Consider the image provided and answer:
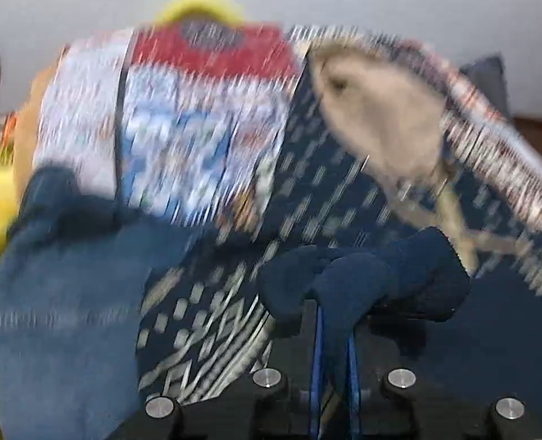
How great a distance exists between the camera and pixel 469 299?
0.696ft

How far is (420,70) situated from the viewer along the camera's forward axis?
0.477 m

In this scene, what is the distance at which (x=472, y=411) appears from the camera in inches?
2.30

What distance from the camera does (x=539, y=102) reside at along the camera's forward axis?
1398 mm

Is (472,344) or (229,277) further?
(229,277)

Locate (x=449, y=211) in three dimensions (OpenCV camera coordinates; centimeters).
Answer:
(15.0, -0.7, 26.8)

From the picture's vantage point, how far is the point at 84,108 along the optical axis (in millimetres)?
335

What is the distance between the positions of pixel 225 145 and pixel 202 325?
0.232 metres

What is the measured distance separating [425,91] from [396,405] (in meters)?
0.352

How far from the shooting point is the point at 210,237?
277 millimetres

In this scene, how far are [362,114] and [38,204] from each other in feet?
1.109

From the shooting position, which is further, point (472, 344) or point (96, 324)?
point (96, 324)

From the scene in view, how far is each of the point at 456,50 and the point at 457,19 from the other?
0.489 feet

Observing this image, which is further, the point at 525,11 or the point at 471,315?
the point at 525,11

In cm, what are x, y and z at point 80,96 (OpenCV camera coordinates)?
(-22.5, -13.8, 33.8)

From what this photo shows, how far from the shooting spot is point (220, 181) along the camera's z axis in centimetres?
38.4

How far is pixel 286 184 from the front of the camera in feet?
1.023
